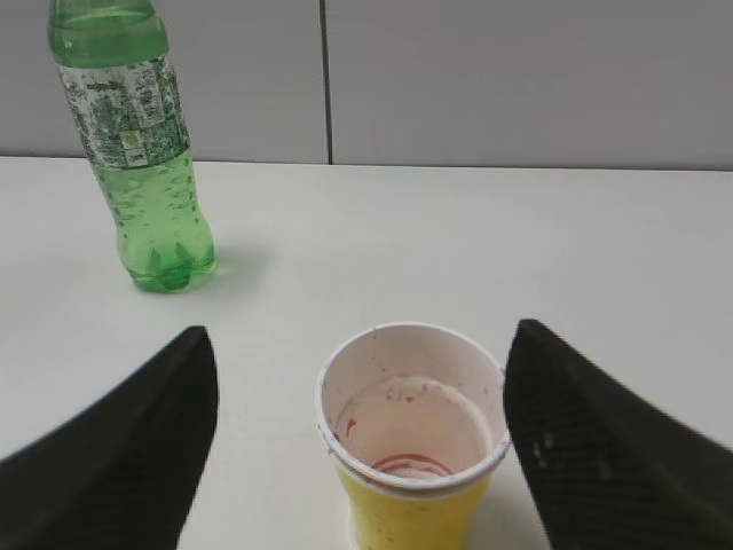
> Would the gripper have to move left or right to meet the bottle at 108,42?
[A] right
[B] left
[B] left
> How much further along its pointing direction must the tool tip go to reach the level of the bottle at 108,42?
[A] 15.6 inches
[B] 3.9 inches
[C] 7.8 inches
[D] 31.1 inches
[C] 7.8 inches
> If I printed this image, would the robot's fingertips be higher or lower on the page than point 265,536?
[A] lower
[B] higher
[B] higher
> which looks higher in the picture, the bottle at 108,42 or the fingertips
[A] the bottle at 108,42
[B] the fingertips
[A] the bottle at 108,42
